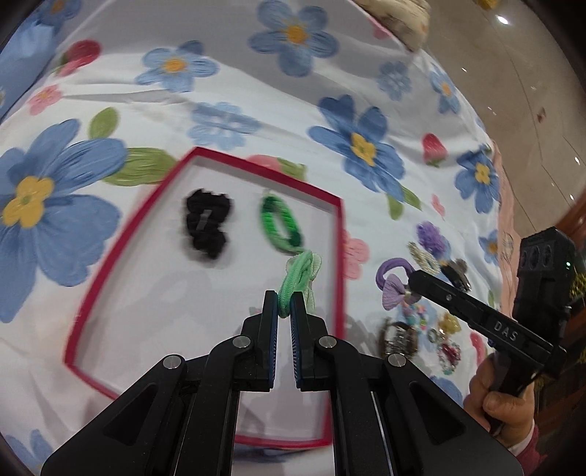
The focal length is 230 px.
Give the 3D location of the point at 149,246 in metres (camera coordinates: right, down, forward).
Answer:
(-0.127, 0.006, 0.189)

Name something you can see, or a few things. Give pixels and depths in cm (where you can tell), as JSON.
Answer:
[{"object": "red tray", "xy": [339, 219], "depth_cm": 28.1}, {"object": "light green hair tie", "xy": [300, 274]}]

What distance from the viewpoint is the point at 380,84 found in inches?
15.93

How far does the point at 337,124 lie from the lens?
0.435m

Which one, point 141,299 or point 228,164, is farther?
point 228,164

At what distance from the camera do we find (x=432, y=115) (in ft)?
1.527

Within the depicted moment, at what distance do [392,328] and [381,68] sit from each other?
535 millimetres

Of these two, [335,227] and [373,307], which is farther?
[335,227]

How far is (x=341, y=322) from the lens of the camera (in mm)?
190

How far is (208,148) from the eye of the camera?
0.975 feet

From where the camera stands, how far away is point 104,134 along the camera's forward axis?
211 millimetres

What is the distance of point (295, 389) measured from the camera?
0.166 metres

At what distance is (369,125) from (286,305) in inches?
20.34

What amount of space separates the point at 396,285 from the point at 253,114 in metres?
0.336

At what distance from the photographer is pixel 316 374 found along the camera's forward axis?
2.67 inches

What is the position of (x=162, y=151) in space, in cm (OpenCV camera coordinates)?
(-15.9, -11.8, 25.2)

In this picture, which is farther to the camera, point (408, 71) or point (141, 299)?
point (408, 71)

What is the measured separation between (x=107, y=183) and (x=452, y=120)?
0.832m
